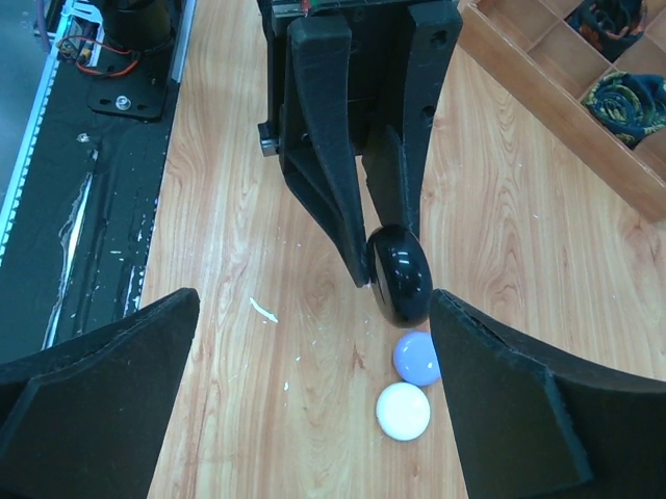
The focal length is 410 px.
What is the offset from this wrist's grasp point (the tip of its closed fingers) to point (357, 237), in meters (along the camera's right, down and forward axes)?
(0.020, -0.024, 0.045)

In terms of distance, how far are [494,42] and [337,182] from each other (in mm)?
412

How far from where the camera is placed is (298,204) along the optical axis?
41.4 cm

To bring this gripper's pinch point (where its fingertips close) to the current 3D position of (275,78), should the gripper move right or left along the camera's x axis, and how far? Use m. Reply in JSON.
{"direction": "left", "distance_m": 0.019}

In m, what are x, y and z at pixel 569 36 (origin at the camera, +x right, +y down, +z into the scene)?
(0.295, -0.259, 0.493)

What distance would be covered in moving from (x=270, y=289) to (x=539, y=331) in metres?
0.29

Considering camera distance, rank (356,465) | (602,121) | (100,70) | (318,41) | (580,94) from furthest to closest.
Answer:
(580,94)
(602,121)
(100,70)
(356,465)
(318,41)

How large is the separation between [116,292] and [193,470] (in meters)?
0.17

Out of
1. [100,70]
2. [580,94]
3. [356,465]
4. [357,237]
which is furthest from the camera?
[580,94]

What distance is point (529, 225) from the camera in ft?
1.51

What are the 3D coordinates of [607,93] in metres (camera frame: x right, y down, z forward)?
(0.330, -0.183, 0.476)

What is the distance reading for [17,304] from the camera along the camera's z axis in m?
0.34

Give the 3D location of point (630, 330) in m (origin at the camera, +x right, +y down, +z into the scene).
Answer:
(0.335, 0.093, 0.447)

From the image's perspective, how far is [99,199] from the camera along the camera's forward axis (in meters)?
0.38

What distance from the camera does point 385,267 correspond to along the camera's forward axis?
0.18m

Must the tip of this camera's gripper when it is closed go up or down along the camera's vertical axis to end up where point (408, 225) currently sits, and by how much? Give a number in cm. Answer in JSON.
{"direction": "up", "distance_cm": 3.0}

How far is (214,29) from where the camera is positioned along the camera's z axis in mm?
453

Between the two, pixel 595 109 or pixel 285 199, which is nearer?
pixel 285 199

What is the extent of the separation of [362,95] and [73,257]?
30.7 cm

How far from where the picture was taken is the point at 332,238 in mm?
217

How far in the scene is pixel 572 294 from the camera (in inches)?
17.56

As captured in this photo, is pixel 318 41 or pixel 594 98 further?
pixel 594 98

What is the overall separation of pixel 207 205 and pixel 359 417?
0.25m

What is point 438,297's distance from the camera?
0.464 ft

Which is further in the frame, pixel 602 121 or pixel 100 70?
pixel 602 121

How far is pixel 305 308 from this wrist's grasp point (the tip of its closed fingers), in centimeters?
24.2
